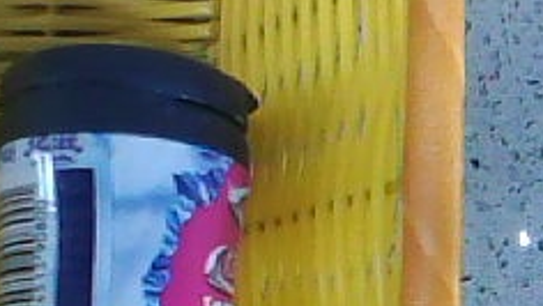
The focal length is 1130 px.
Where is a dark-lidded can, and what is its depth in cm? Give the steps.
Location: (120, 139)
Opposite edges: (1, 257), (236, 266)
Span in pixels = √((236 − 1)² + (266 − 257)²) = 235 px
Real span ≈ 4.3 cm
Distance = focal length × real span / span in pixels = 1130 × 4.3 / 235 = 20.7 cm
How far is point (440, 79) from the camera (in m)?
0.209
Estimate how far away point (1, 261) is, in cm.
21.3
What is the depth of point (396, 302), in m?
0.203
